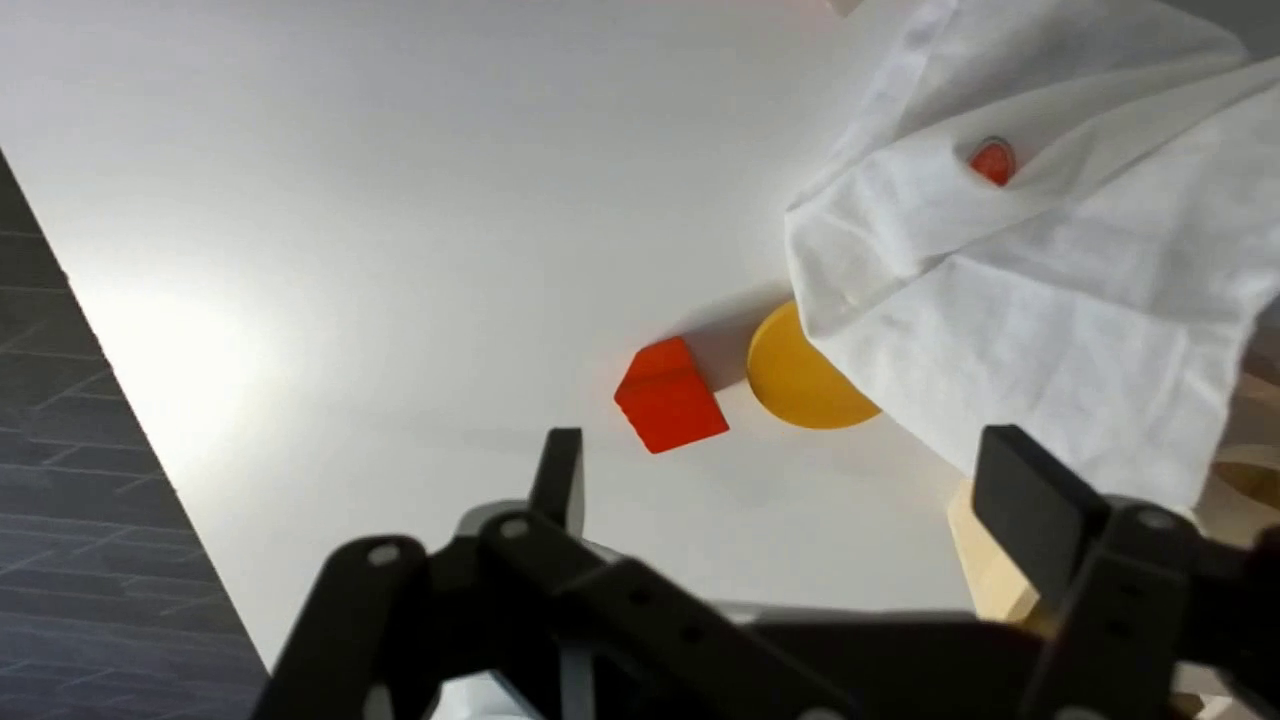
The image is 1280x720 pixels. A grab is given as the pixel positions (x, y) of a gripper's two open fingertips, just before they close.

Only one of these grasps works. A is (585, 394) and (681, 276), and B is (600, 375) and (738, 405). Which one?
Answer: B

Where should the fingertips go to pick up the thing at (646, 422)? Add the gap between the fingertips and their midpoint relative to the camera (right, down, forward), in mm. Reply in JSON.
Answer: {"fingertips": [[625, 431], [740, 333]], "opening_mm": 84, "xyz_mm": [17, 10, 356]}

